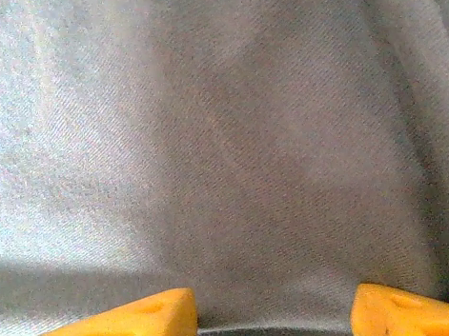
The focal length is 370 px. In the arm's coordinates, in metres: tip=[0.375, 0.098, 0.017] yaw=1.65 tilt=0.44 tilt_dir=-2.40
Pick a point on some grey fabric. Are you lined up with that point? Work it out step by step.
Grey fabric: at (249, 120)
Spot straight below the gripper: (283, 295)
Gap right in the picture: about -0.007 m
Gap up in the picture: about 0.046 m
Picture right, in the arm's axes = (cos(yaw), sin(yaw)) = (cos(1.65), sin(1.65)) = (-0.079, 0.997)
Picture up, in the arm's axes = (-sin(yaw), cos(yaw)) = (-0.997, -0.079)
Move = gap right * picture right + gap up * picture up = -0.007 * (-0.079, 0.997) + 0.046 * (-0.997, -0.079) = (-0.045, -0.011) m
Goal = tip + move = (0.375, 0.098) + (-0.045, -0.011) = (0.330, 0.087) m
Distance to move = sqrt((-0.045)^2 + (-0.011)^2) = 0.046 m
Lined up (within 0.02 m)? 0.046 >= 0.02, so no
